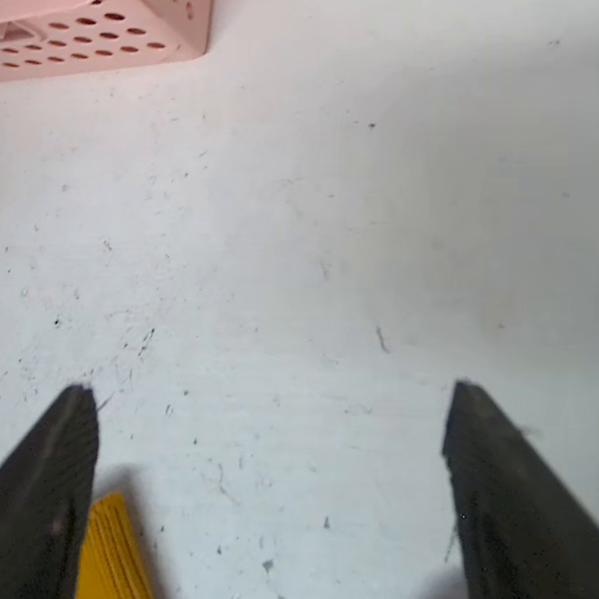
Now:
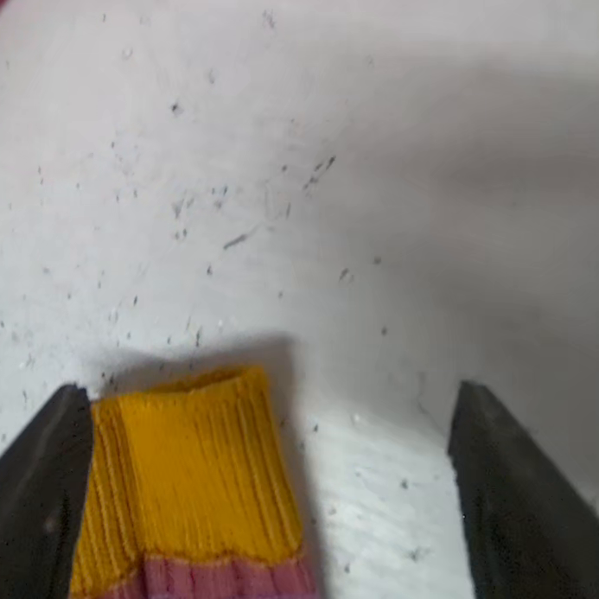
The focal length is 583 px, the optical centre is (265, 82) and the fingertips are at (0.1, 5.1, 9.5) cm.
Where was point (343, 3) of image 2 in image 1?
[149, 224]
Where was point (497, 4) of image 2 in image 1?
[231, 202]
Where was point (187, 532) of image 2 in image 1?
out of view
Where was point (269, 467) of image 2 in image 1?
[124, 563]
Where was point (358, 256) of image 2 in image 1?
[174, 393]
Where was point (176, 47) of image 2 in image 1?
[54, 280]
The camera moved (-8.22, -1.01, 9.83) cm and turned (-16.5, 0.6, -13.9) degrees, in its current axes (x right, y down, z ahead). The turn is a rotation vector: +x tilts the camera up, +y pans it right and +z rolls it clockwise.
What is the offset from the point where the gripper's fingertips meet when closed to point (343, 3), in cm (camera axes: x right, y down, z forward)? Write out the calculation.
Same point in image 1: (149, 224)
Lens distortion: small
Without the rotation = (149, 224) rotated by (16.5, -0.6, 13.9) degrees = (135, 23)
Disparity in x = 135 - 343 = -208 px
Pixels from centre = 135 - 265 = -130 px
Depth = (focal length * move right - pixels from centre * move ahead) / disparity = (583 * (-8.22) - (-130) * 9.83) / (-208) = (-4792.26 - (-1277.9)) / (-208) = -3514.36 / (-208) = 16.9 cm
Right of the camera ~ 2.3 cm
Down from the camera ~ -2.1 cm
Offset = (right, down, depth) - fingertips = (2.3, -2.1, 16.9) - (0.1, 5.1, 9.5) = (2.2, -7.2, 7.4) cm
Between the fingers? no
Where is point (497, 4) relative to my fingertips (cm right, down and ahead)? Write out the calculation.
Same point in image 1: (231, 202)
Lens distortion: small
Without the rotation = (231, 202) rotated by (16.5, -0.6, 13.9) degrees = (218, 22)
Disparity in x = 218 - 497 = -279 px
Pixels from centre = 218 - 265 = -47 px
Depth = (focal length * move right - pixels from centre * move ahead) / disparity = (583 * (-8.22) - (-47) * 9.83) / (-279) = (-4792.26 - (-462.01)) / (-279) = -4330.25 / (-279) = 15.5 cm
Right of the camera ~ 6.2 cm
Down from the camera ~ -1.9 cm
Offset = (right, down, depth) - fingertips = (6.2, -1.9, 15.5) - (0.1, 5.1, 9.5) = (6.1, -7.0, 6.0) cm
Between the fingers? no
